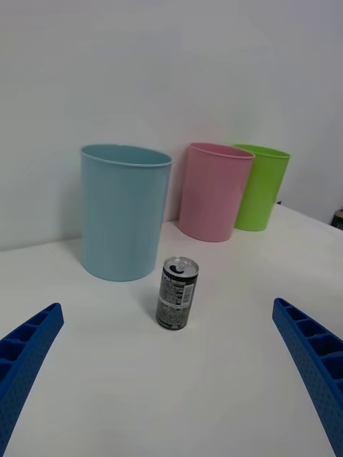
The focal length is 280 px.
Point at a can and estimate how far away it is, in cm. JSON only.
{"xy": [179, 280], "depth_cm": 39.1}
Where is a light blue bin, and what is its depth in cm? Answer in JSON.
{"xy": [123, 201], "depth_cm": 45.4}
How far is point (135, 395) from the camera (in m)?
0.329
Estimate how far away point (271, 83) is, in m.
0.821
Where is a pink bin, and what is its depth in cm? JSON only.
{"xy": [214, 184], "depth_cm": 66.1}
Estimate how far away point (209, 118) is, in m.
0.739
